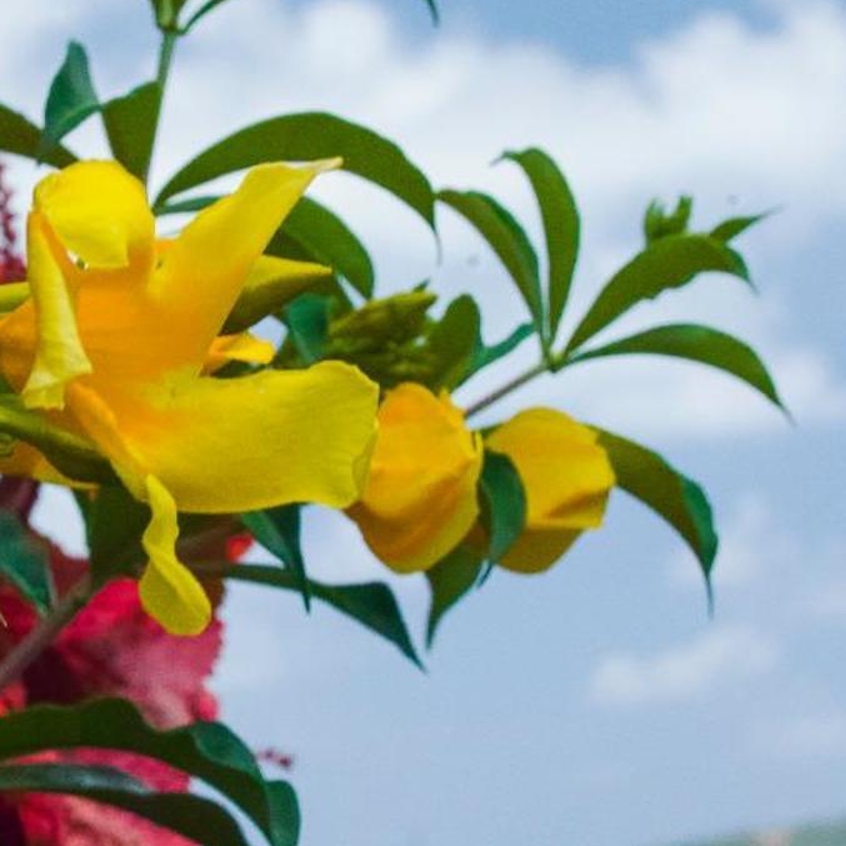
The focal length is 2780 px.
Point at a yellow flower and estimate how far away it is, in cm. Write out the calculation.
Location: (155, 360)
Edges: (35, 190), (320, 505)
Apparent span = √((320 - 35)² + (505 - 190)²) = 425 px
Physical span ≈ 6.6 cm
Depth = focal length · physical span / apparent span = 2780 · 6.6 / 425 = 43.2 cm
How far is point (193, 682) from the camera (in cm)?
47.8
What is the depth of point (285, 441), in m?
0.431
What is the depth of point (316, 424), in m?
0.431
